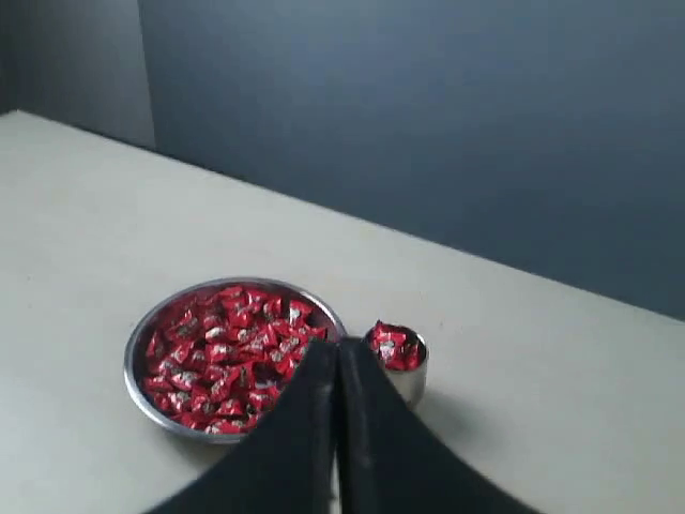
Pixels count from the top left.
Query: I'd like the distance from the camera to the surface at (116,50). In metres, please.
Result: 1.338
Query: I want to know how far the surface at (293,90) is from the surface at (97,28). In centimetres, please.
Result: 57.4
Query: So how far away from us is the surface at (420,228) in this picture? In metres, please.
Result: 1.157
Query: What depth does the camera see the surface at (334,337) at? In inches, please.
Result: 23.4
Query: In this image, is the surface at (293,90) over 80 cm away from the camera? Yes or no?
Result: Yes
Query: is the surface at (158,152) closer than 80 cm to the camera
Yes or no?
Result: No
